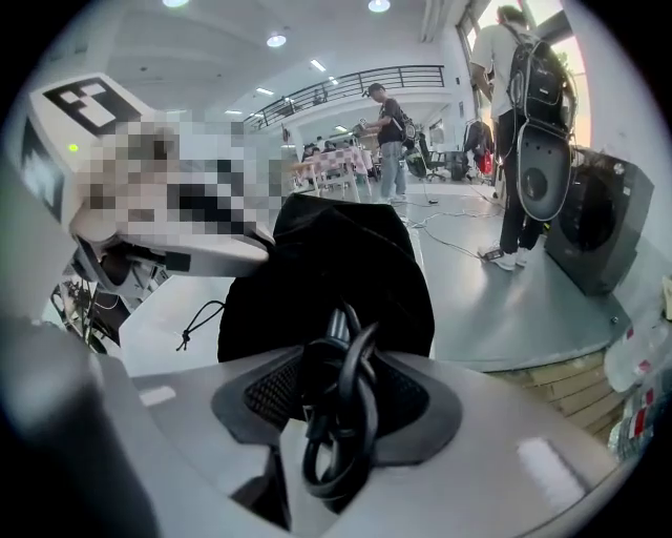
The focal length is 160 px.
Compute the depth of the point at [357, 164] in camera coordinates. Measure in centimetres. 145.2 cm.
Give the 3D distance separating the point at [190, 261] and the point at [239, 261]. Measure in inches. 1.2 in.
